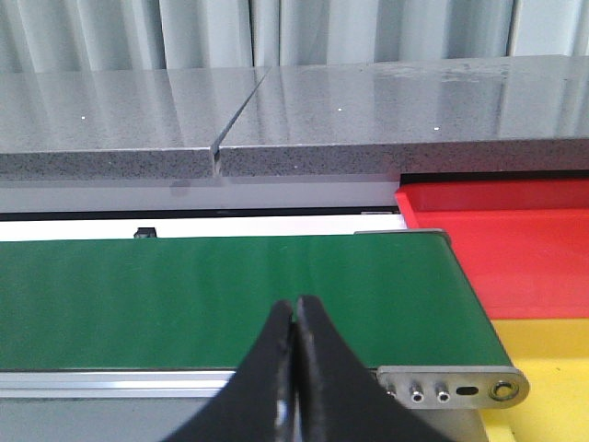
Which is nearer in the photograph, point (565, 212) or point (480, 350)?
point (480, 350)

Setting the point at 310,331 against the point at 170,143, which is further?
the point at 170,143

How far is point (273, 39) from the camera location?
107.4cm

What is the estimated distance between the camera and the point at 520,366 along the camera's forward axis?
13.10 inches

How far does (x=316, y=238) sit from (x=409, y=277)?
0.09m

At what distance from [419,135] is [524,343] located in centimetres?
26.8

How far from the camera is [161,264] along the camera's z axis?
35.6 cm

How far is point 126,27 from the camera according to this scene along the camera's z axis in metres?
1.11

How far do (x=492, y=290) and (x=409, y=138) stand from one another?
19.5 cm

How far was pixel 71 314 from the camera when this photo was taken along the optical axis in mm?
307

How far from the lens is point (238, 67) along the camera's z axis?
42.78 inches

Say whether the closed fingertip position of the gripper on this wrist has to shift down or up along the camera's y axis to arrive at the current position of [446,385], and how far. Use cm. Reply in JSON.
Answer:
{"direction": "down", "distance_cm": 6.2}

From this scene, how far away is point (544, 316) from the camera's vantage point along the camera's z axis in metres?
0.34

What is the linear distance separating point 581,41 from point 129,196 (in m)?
1.04

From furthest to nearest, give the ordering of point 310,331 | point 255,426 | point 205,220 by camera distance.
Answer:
point 205,220 > point 310,331 > point 255,426

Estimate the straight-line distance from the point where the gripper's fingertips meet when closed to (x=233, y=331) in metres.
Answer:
0.18

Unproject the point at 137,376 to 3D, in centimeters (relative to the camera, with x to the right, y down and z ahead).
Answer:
(-8.7, 9.4, 25.8)

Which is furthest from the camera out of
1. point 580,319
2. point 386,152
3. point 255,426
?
point 386,152

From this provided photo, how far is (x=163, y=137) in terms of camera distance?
57.0 cm

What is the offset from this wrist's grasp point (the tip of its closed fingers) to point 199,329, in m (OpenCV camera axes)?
(-0.061, 0.043, 0.171)

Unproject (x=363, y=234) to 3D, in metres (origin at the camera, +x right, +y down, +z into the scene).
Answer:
(0.061, 0.020, 0.382)

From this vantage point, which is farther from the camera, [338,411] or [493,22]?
[493,22]

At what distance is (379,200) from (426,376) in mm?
336

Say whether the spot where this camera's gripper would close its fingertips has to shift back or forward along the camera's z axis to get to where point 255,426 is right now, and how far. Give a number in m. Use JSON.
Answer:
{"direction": "back", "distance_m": 0.052}

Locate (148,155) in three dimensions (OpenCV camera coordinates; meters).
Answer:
(-0.166, -0.064, 0.530)

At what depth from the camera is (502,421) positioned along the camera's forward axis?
0.26 metres

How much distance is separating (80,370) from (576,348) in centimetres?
33.8
